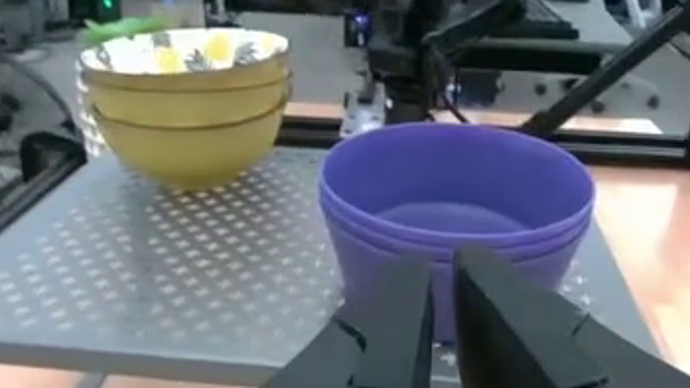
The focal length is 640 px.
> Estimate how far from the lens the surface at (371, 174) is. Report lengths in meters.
0.311
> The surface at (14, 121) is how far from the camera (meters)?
2.336
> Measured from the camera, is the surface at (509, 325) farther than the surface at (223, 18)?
No
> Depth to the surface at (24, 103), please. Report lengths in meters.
2.310
